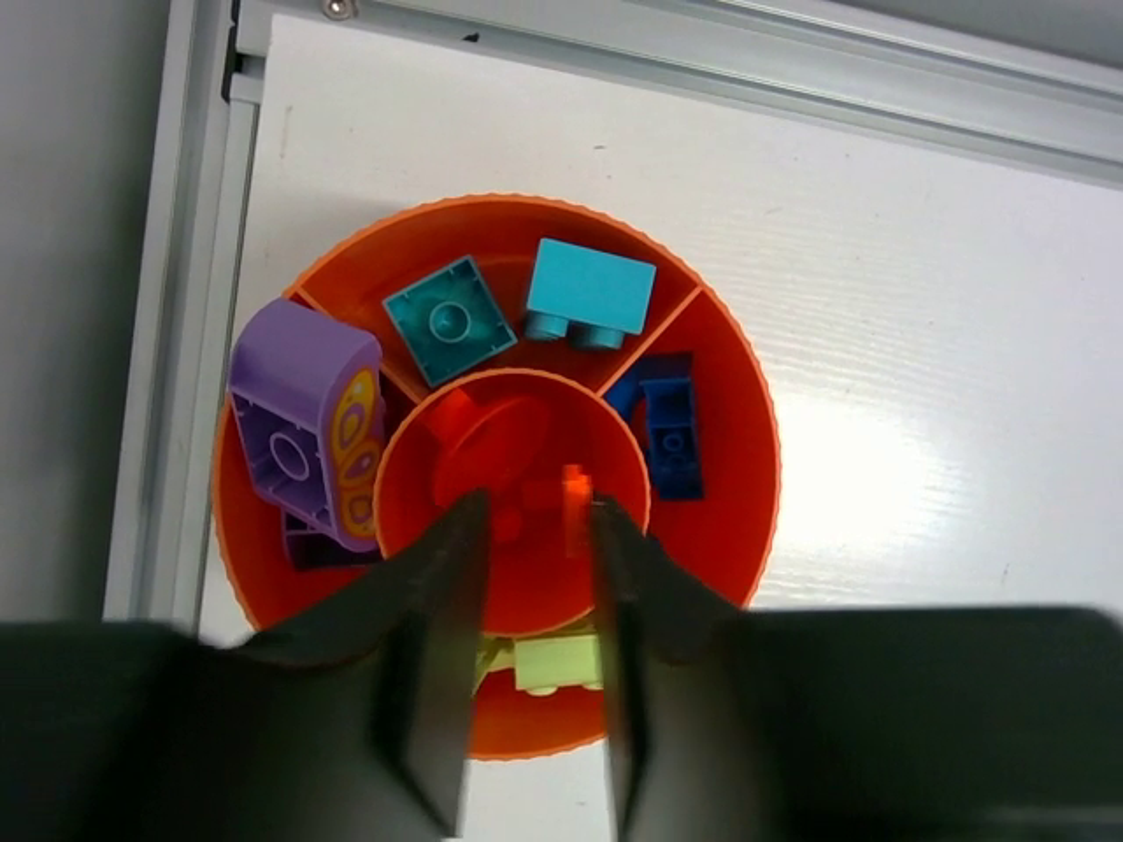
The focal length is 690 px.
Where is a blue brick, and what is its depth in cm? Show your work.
Location: (450, 323)
Opposite edges: (407, 345), (492, 298)
Span in the image = √((492 − 407)² + (345 − 298)²) = 97 px
True span ≈ 3.0 cm
Depth = focal length × true span / span in the image = 690 × 3.0 / 97 = 21.3 cm
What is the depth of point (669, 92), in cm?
27.1
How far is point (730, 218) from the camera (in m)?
0.276
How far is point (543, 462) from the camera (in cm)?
23.3
